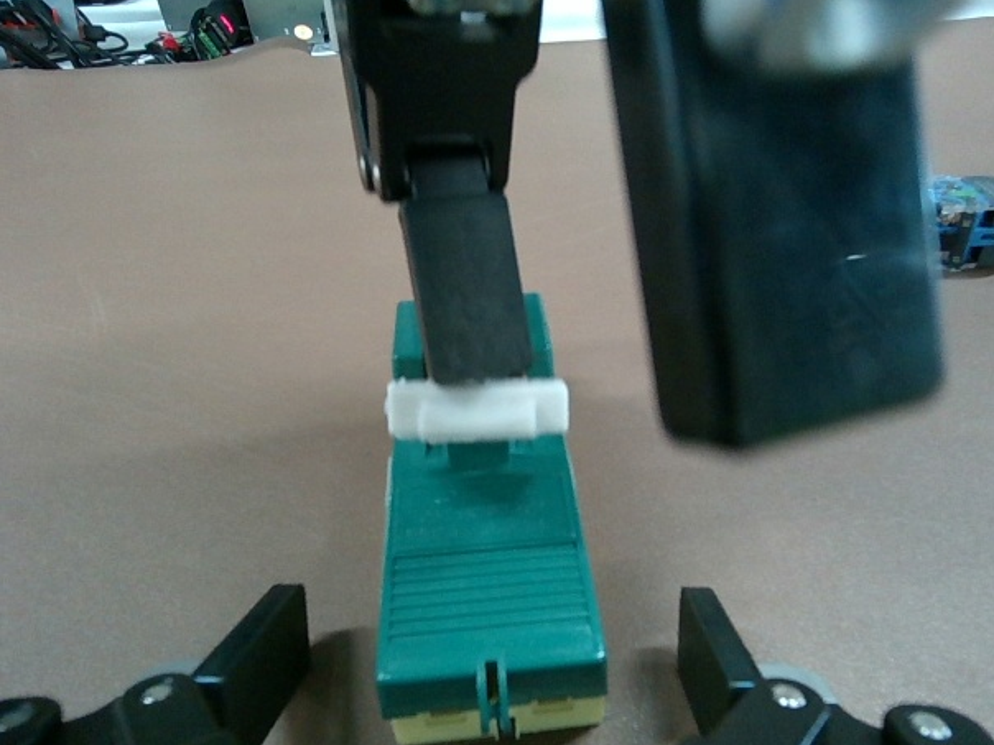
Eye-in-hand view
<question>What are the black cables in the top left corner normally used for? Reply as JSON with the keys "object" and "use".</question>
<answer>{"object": "black cables", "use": "carrying electrical power or signals between devices"}</answer>
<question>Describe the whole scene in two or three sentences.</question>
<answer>A green plastic object with a white band across it and a pale yellow end lies on a plain brownish surface, with a black mechanical part reaching down over it. Black gripper parts with metal screws show at the bottom left and bottom right, and a large blurry black part hangs at the upper right. Cables and other equipment are visible in the top left corner.</answer>
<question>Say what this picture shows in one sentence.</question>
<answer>It shows a close view of black mechanical parts around a green plastic object with a white band on a brownish surface.</answer>
<question>Does pointing the jaws straight at the point at (486, 553) require an upward or a downward shift in the gripper camera image? Tell me briefly.</question>
<answer>The answer is up.</answer>
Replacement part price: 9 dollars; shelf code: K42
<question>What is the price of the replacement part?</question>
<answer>The replacement part costs 9 dollars.</answer>
